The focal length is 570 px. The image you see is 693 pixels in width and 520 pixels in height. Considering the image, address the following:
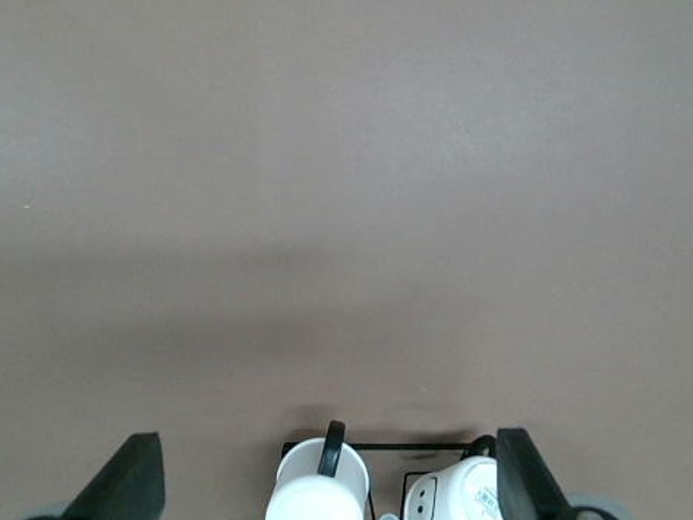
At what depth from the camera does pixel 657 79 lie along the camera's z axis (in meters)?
0.572

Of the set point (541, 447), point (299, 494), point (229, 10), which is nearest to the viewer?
point (299, 494)

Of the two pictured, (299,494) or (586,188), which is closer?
(299,494)

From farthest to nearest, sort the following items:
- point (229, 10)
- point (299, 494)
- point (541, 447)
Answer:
point (541, 447)
point (229, 10)
point (299, 494)

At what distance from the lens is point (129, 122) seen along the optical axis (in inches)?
23.73

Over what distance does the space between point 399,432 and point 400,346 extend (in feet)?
0.331

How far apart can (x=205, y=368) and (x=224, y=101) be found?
0.961 ft

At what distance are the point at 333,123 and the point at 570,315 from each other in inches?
13.09

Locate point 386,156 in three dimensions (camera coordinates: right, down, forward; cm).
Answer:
(4.2, -11.1, 59.7)

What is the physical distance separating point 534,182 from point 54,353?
1.840 ft

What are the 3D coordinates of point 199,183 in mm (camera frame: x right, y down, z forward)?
(-157, -82, 611)

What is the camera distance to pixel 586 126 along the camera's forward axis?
1.913 ft

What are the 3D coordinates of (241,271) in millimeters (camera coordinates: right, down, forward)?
(-114, 12, 624)

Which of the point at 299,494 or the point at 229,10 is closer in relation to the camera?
the point at 299,494

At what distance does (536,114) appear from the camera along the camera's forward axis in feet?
1.915

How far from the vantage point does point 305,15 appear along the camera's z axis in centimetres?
57.7

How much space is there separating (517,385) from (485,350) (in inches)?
2.17

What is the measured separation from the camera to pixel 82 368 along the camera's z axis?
2.130 feet

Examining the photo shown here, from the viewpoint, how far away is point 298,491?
50.6 centimetres

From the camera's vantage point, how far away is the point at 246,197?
2.004 feet

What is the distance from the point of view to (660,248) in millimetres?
601

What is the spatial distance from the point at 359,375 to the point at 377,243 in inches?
5.88

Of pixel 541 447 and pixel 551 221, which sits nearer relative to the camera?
pixel 551 221
